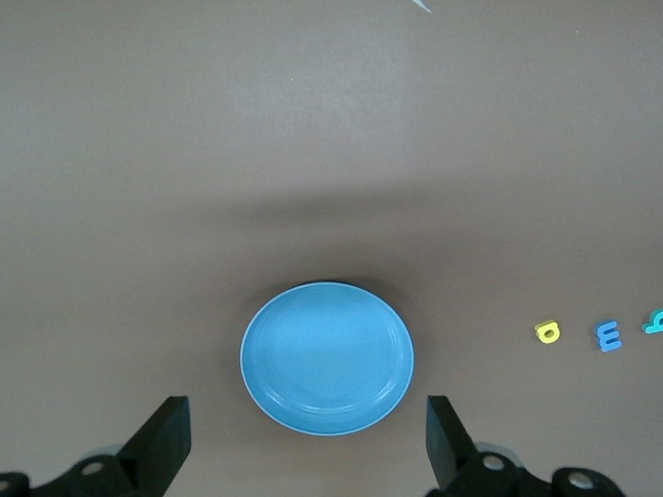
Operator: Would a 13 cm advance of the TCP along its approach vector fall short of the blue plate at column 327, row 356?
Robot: yes
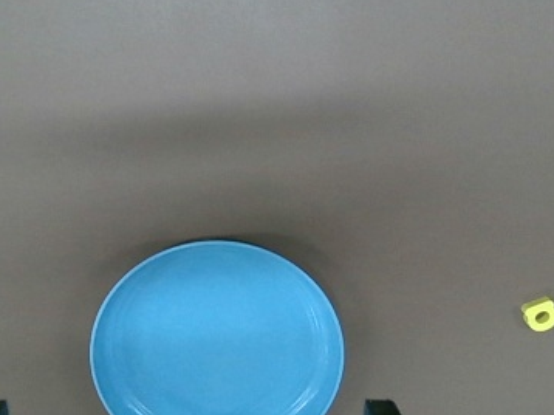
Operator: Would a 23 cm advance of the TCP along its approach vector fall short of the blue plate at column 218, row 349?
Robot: yes
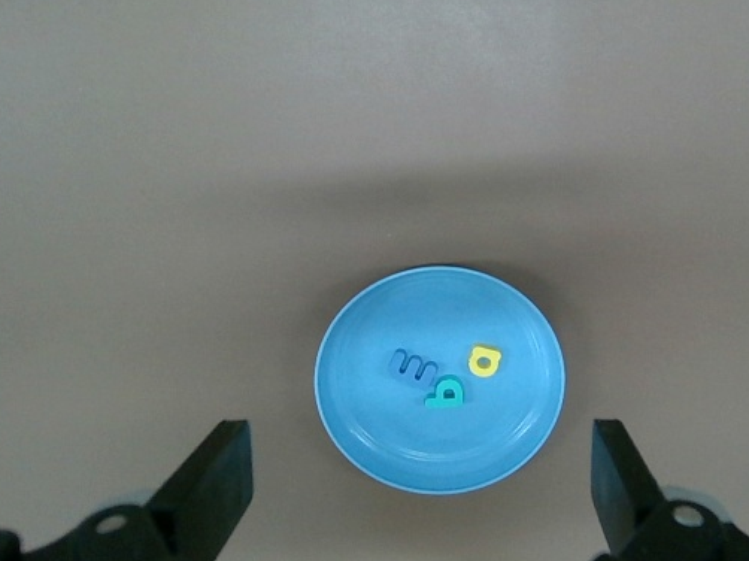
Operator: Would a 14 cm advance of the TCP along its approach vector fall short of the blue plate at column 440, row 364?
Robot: yes
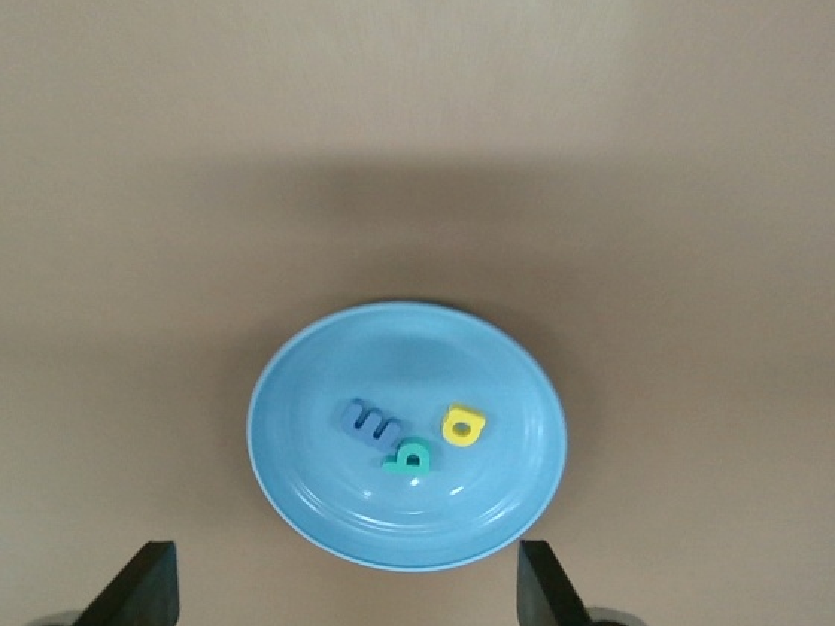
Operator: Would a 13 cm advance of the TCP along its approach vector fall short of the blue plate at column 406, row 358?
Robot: yes
